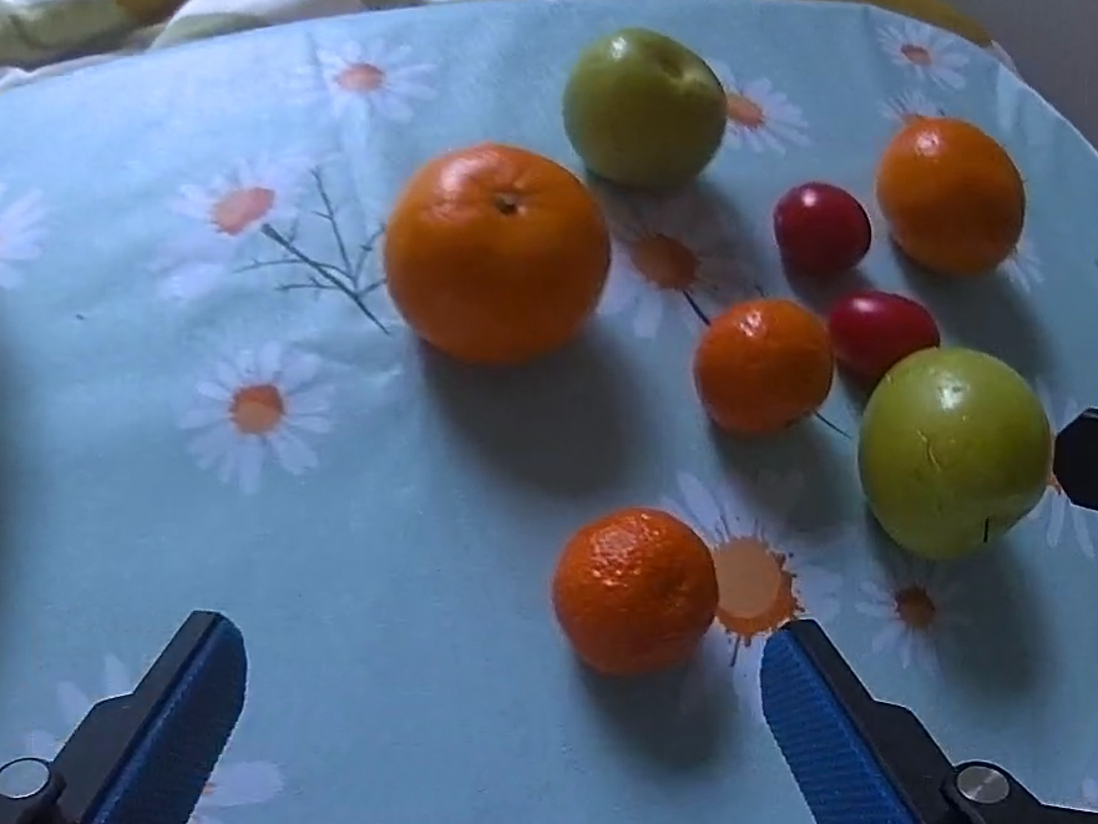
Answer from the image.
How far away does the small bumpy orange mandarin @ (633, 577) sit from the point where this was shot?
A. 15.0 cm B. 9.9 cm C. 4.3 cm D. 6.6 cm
A.

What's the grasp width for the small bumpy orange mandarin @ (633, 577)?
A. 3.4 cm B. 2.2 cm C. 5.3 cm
A.

